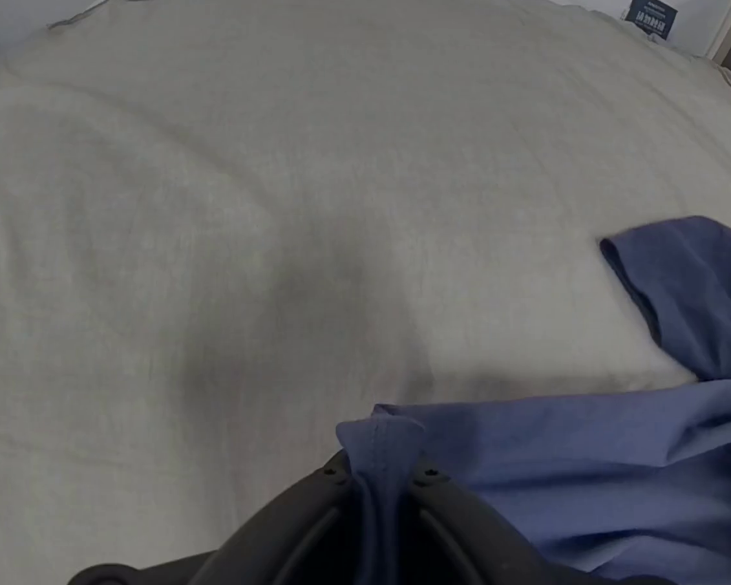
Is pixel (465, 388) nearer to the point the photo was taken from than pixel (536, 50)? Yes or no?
Yes
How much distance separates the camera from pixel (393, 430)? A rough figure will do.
10 cm
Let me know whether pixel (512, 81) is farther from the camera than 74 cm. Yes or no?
No
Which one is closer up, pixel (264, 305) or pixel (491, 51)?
Pixel (264, 305)
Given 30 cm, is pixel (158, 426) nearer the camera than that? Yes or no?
Yes
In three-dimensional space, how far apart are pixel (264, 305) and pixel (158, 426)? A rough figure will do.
8 cm
